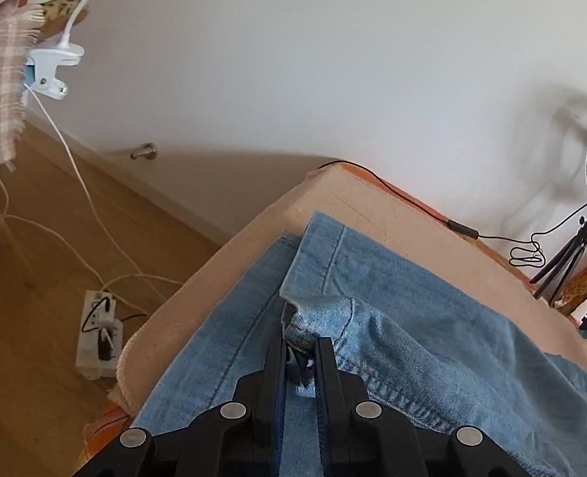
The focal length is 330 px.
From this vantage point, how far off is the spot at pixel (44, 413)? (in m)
0.328 meters
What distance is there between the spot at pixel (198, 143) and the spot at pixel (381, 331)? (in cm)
68.9 centimeters
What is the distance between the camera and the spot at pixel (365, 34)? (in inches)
21.2 inches
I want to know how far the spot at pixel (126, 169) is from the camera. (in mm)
842 millimeters
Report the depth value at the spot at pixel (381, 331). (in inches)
7.1 inches
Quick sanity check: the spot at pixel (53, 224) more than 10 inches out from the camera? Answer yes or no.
Yes
